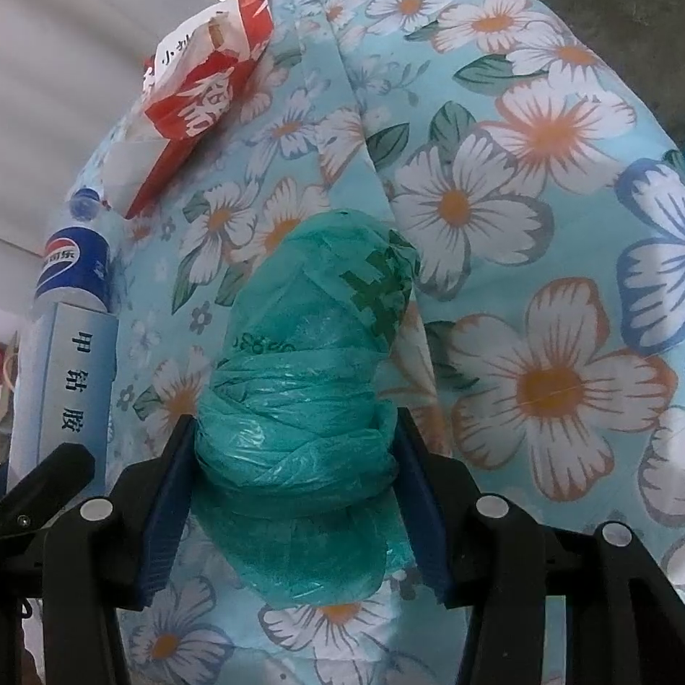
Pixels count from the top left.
- need width of the bag at <293, 491>
A: 51 mm B: 25 mm
- A
